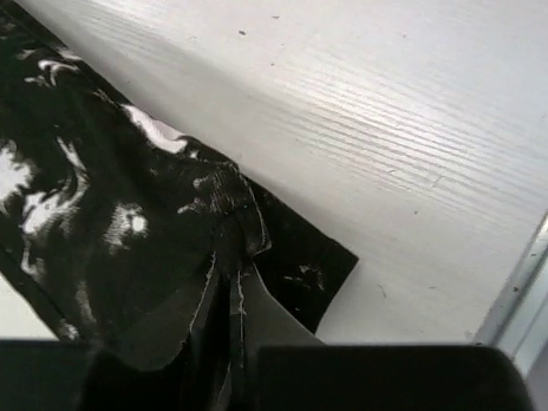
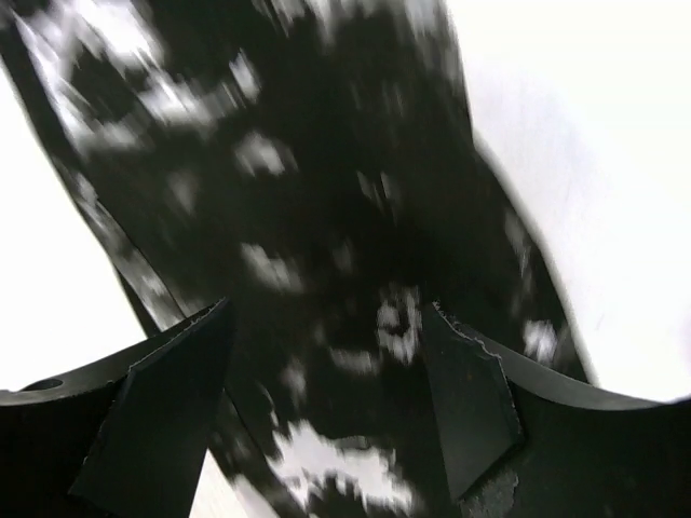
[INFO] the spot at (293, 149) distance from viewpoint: 22.5 centimeters
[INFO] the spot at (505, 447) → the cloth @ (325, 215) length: 16.4 centimeters
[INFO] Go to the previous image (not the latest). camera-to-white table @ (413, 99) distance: 25.5 centimeters
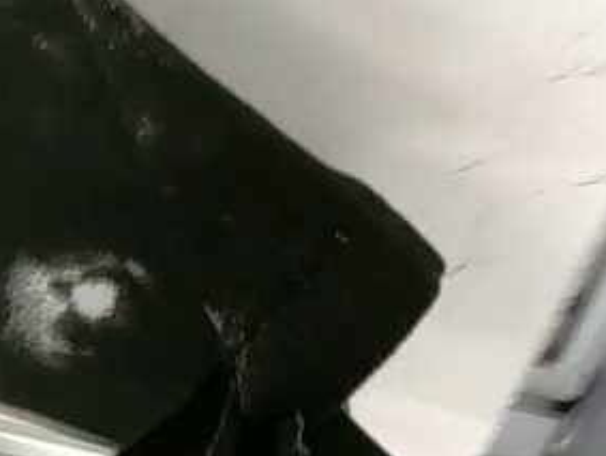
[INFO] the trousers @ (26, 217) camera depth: 19.6 centimeters
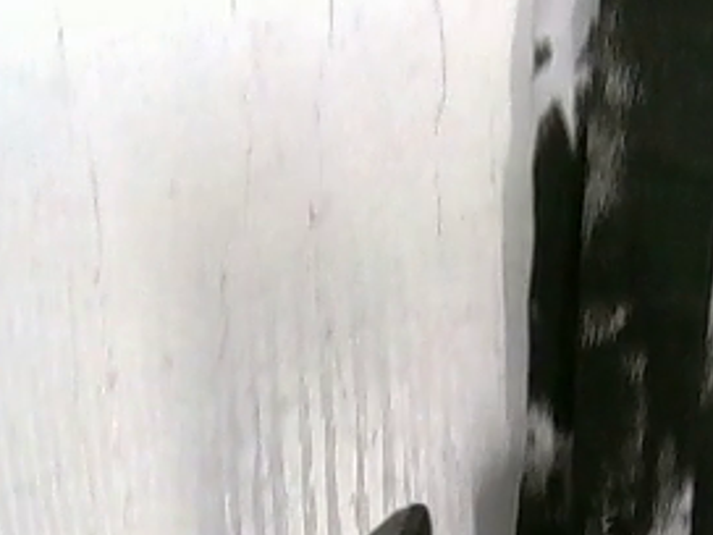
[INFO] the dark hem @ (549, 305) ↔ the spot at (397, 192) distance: 3.3 centimeters
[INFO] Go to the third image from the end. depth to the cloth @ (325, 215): 22.3 centimeters
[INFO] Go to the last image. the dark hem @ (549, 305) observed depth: 16.2 centimeters
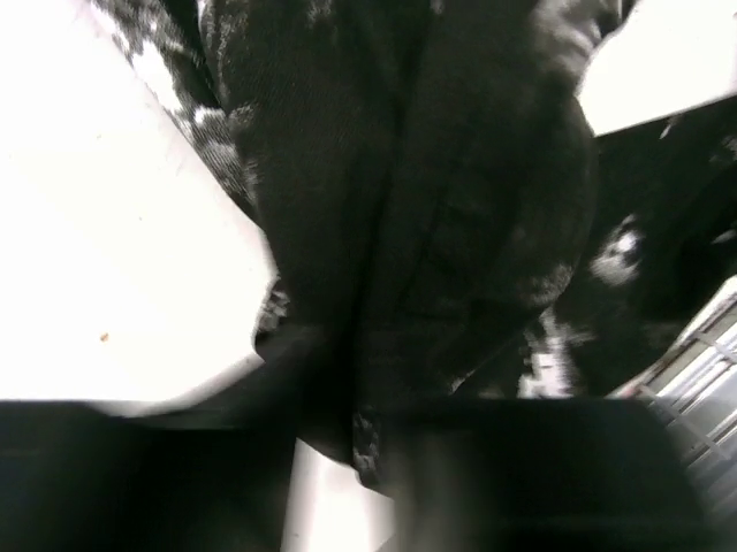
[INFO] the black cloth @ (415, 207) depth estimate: 17.6 centimeters
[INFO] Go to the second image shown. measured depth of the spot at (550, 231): 21.8 centimeters
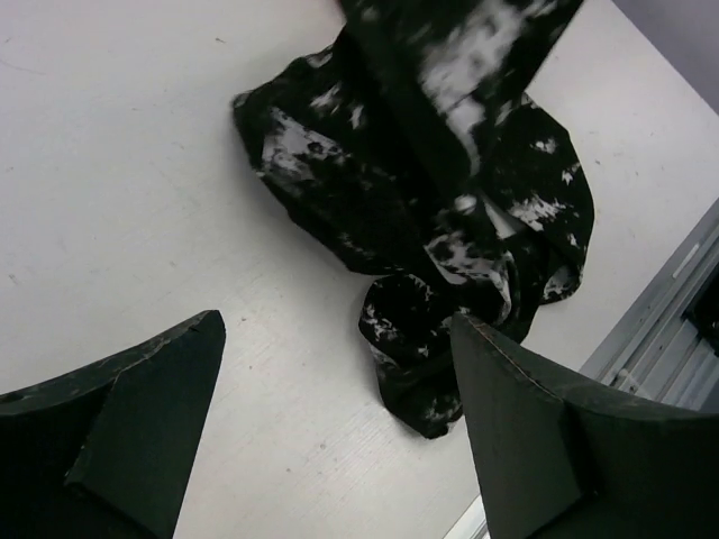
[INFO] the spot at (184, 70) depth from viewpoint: 45.3 centimeters
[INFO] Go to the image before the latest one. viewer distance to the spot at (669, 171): 21.1 centimeters
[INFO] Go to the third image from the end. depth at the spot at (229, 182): 18.4 centimeters
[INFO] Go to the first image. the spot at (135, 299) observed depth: 26.1 centimeters
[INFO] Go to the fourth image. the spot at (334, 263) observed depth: 17.8 centimeters
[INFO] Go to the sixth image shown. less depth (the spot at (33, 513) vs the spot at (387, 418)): the spot at (33, 513)
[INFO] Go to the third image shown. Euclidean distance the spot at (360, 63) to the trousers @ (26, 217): 8.8 centimeters
